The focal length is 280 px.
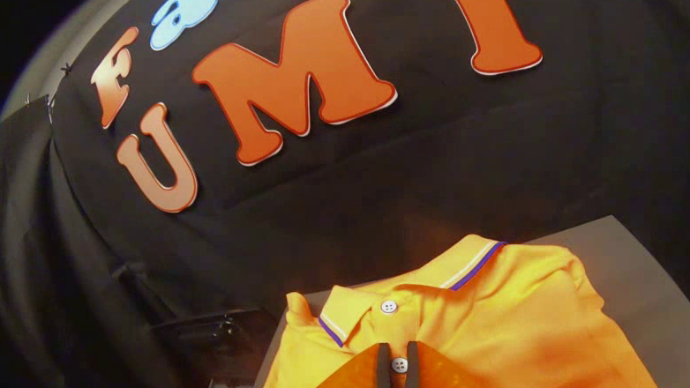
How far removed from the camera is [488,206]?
59.5 centimetres

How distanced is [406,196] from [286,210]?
289 mm

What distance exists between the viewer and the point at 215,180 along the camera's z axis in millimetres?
676

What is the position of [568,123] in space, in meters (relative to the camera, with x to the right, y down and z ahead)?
(0.471, -0.200, 0.460)

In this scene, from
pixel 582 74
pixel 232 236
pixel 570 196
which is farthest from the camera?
pixel 232 236

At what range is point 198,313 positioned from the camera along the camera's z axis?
36.08 inches

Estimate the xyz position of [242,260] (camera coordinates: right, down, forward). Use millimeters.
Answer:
(-316, 217, 795)

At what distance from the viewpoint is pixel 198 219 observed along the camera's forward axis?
748mm

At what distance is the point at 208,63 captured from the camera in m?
0.54

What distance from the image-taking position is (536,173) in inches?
20.97

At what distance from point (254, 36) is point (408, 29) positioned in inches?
12.55

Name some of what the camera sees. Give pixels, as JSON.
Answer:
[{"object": "orange polo shirt", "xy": [522, 326]}]

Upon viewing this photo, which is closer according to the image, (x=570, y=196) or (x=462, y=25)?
(x=462, y=25)

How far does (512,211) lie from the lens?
1.925ft

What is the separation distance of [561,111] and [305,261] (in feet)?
2.51

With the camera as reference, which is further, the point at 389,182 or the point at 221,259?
the point at 221,259

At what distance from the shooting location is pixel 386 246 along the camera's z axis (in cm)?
69.1

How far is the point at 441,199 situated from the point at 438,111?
0.23 m
